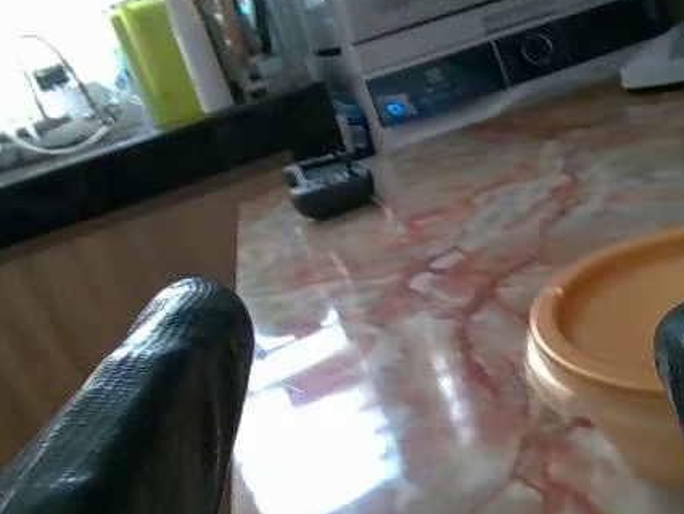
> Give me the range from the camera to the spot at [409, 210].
Roughly 64.4 cm from the viewpoint.
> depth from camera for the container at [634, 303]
25.9 cm from the camera.
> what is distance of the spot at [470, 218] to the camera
The depth is 56.4 cm.
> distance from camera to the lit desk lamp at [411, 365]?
I don't see a lit desk lamp.
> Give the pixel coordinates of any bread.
I don't see the bread anywhere in the frame.
